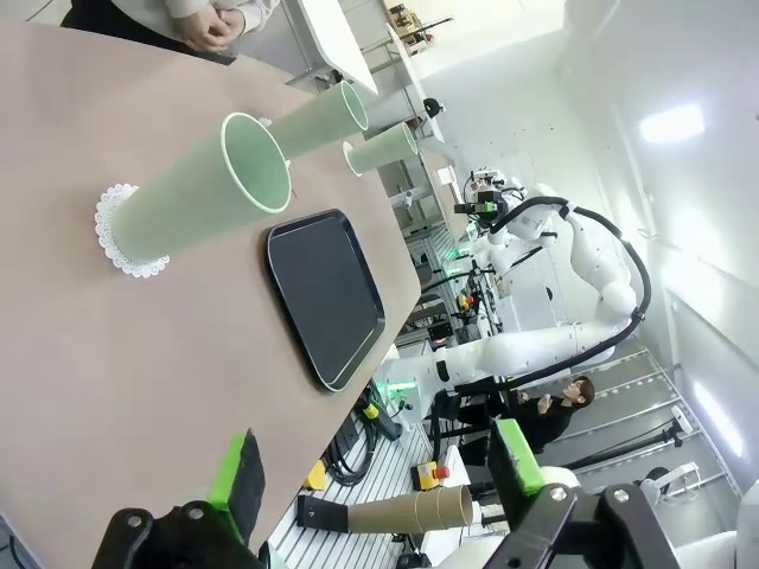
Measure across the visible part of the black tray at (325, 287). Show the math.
Physical size ~ 25.9 cm
Edges: (298, 220), (356, 366)
Size in pixels = sqrt((356 - 298)**2 + (366 - 220)**2) = 157 px
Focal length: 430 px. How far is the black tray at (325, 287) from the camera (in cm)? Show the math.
Depth = focal length * physical size / size in pixels = 430 * 25.9 / 157 = 70.9 cm
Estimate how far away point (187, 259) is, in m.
0.437
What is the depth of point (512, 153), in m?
4.933
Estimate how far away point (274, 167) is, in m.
0.358
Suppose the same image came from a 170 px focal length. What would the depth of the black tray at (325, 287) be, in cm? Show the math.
Depth = focal length * physical size / size in pixels = 170 * 25.9 / 157 = 28.0 cm
